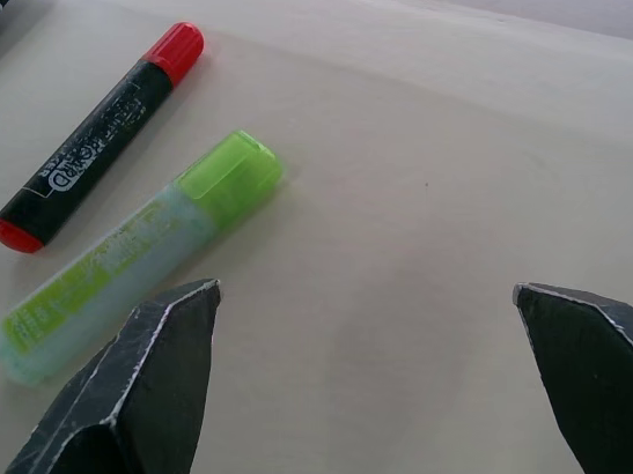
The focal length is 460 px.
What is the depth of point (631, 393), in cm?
6.5
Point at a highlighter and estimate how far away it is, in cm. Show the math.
Position in the image: (74, 308)
Endpoints: (4, 364), (271, 151)
Apparent size = sqrt((271 - 4)**2 + (364 - 151)**2) = 342 px
True size ~ 11.8 cm
Distance = focal length * true size / apparent size = 460 * 11.8 / 342 = 15.9 cm
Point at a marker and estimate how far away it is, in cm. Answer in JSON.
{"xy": [37, 210], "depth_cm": 17.4}
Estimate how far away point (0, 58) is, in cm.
23.4
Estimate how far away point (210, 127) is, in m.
0.192
